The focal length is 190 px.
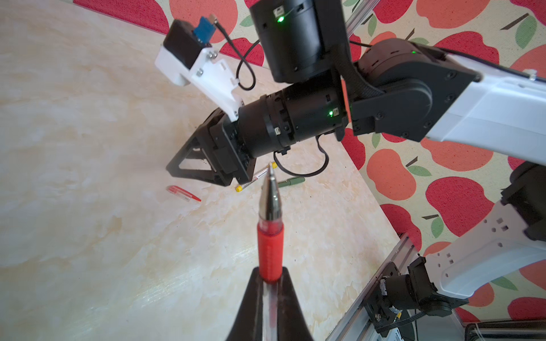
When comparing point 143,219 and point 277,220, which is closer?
point 277,220

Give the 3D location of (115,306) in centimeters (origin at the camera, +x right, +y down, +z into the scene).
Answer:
(-16.9, 14.4, 21.0)

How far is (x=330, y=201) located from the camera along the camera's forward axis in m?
0.534

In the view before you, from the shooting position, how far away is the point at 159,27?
1.653 ft

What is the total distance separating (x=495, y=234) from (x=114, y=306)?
1.623ft

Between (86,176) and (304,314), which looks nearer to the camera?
(86,176)

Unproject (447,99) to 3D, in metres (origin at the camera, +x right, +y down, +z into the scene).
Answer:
(0.142, -0.050, 0.152)

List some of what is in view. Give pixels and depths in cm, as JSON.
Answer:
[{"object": "red pen", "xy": [269, 242], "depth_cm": 7.2}]

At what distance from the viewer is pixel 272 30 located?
14.7cm

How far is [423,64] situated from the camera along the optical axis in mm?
143

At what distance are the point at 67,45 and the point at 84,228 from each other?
0.309 metres

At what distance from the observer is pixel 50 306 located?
186 mm

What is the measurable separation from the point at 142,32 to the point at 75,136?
30.9cm

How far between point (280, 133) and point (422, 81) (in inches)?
4.75

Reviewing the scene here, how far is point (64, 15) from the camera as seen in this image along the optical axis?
1.162ft

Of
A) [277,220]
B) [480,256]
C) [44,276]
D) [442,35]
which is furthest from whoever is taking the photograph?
[442,35]

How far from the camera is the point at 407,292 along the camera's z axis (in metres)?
0.409

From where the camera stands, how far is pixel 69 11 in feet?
1.193
